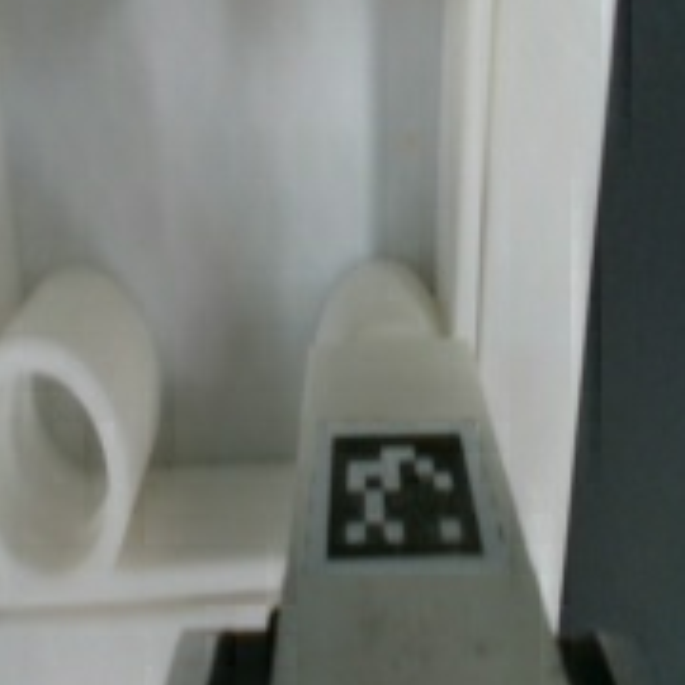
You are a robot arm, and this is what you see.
Prompt: What's the 3D distance point x=188, y=511 to point x=393, y=142? Answer in m.
Response: 0.067 m

Prompt: How much is the distance from point x=36, y=100 to point x=587, y=5? Answer in m.
Response: 0.111 m

Prompt: How long would a straight line from point x=317, y=108 to point x=43, y=241 be? Answer in m.
Response: 0.063 m

Prompt: i need the depth for point x=43, y=241
Answer in m.
Response: 0.137 m

Prompt: What's the camera depth reading for point x=587, y=5? Answer in m.
Response: 0.104 m

Prompt: Please report the distance between the lens and point x=36, y=100. Answer in m.
Response: 0.131 m

Prompt: depth of point x=591, y=279
Answer in m.
Response: 0.146 m

